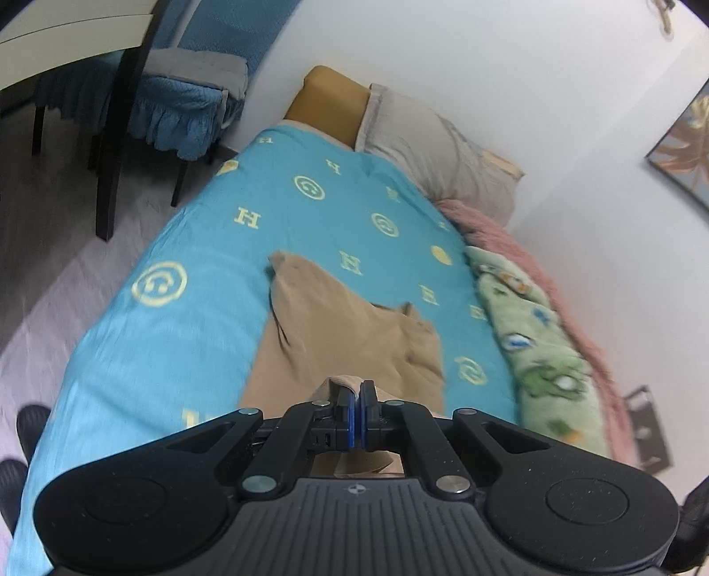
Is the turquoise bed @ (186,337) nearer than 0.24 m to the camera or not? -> no
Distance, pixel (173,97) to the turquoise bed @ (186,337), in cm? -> The distance is about 76.2 cm.
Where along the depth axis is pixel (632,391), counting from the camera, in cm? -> About 66.9 cm.
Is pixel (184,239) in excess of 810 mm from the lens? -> no
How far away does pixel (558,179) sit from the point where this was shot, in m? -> It's about 1.205 m away.
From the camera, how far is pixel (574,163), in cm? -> Maybe 113.5 cm.
